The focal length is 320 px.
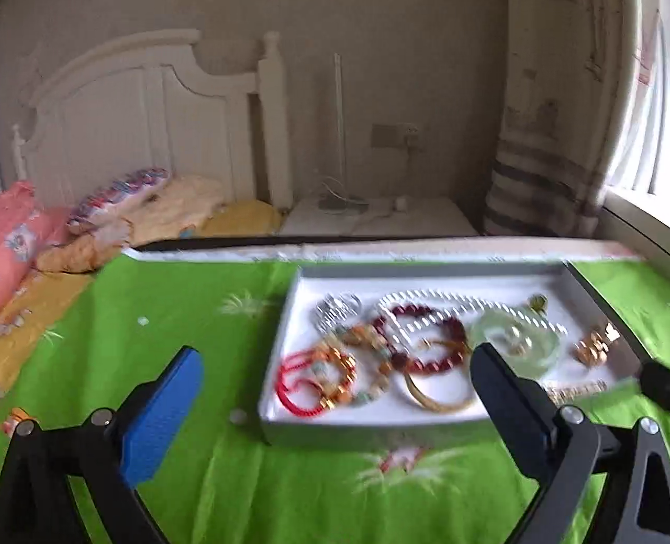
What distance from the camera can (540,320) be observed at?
22.0cm

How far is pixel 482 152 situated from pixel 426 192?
238 millimetres

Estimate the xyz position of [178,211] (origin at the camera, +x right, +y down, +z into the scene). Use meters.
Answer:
(-0.438, -0.166, 0.815)

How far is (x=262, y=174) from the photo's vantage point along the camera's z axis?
1.008 meters

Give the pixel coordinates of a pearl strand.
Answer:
(444, 298)

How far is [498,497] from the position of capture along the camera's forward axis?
131 mm

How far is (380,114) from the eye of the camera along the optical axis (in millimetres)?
910

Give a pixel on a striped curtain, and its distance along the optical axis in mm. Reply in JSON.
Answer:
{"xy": [533, 186], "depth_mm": 640}

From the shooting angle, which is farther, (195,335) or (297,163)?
(297,163)

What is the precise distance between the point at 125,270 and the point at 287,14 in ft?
2.945

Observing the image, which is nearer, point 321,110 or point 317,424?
point 317,424

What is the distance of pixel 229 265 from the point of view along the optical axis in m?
0.371

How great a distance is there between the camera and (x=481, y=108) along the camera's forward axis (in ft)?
2.816

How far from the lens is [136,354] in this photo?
23.9cm

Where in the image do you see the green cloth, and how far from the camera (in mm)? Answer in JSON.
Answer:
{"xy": [245, 489], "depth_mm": 147}

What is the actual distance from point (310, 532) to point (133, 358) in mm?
204

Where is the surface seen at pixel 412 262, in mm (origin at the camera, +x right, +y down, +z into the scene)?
(74, -8, 302)

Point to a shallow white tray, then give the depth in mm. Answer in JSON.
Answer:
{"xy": [287, 317], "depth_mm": 239}

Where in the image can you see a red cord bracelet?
(297, 385)

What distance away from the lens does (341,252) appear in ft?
1.280

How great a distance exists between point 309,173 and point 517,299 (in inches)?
33.53

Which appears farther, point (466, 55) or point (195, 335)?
point (466, 55)

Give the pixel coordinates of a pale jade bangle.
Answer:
(546,351)
